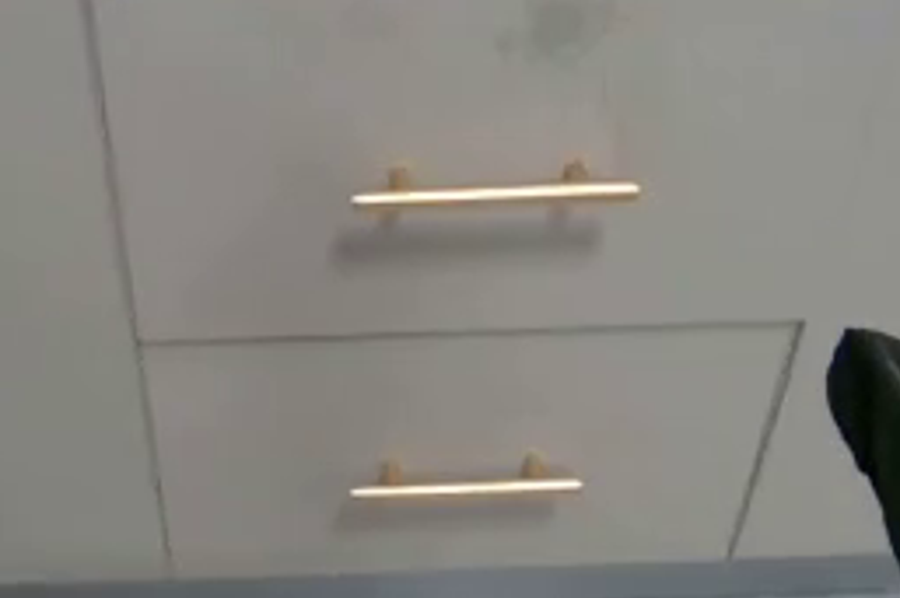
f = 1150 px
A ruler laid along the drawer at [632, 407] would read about 0.389 m.
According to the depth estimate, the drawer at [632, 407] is 0.724 m from the camera.
